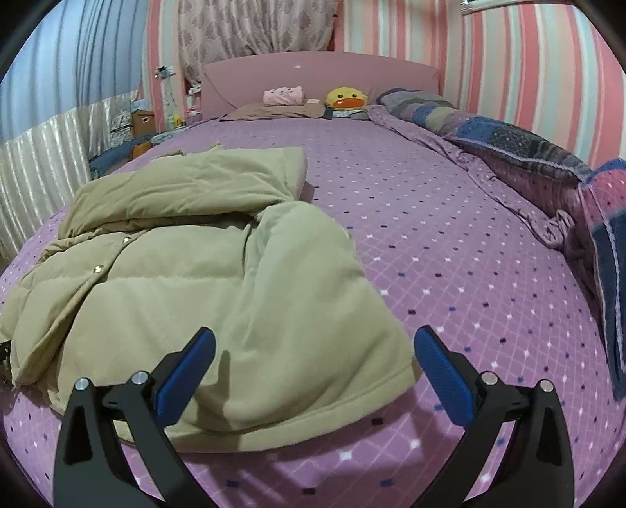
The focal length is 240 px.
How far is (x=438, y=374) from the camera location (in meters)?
0.08

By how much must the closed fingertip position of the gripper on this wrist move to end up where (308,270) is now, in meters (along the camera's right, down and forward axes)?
(-0.004, -0.029, 0.011)

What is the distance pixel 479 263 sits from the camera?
274mm

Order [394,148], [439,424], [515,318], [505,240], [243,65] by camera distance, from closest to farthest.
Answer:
[439,424] < [515,318] < [505,240] < [394,148] < [243,65]

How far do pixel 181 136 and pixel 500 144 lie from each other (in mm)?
1436

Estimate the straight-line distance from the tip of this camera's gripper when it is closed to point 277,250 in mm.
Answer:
54

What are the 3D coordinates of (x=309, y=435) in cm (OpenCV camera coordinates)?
(-0.2, 8.9, 9.7)

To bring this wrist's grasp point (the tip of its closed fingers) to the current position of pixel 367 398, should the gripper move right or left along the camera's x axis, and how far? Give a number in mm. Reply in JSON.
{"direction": "right", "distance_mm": 27}

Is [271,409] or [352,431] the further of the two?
[352,431]

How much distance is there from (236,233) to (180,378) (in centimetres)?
19.4

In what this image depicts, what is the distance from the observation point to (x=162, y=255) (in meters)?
0.21

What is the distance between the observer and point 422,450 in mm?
115

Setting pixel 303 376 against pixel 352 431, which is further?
pixel 352 431

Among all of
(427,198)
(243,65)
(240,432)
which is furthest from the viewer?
(243,65)

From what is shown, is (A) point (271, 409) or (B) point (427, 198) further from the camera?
(B) point (427, 198)

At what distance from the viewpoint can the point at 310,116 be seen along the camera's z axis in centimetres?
136.8

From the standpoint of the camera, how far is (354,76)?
1452 millimetres

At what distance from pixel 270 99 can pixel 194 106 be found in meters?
0.82

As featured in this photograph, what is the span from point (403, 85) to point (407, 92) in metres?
0.23

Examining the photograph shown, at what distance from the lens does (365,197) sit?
41.8cm

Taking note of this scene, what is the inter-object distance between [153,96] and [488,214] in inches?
107.40

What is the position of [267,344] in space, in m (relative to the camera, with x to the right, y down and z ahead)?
(-0.024, 0.045, 0.118)

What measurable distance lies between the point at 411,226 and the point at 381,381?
281 millimetres

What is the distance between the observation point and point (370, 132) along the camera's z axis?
38.86 inches

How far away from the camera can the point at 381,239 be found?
1.031 ft

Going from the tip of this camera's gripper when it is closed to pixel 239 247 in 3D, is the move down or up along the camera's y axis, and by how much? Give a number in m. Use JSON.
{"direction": "up", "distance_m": 0.046}

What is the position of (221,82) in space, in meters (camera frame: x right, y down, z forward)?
(-0.755, -1.440, 1.497)
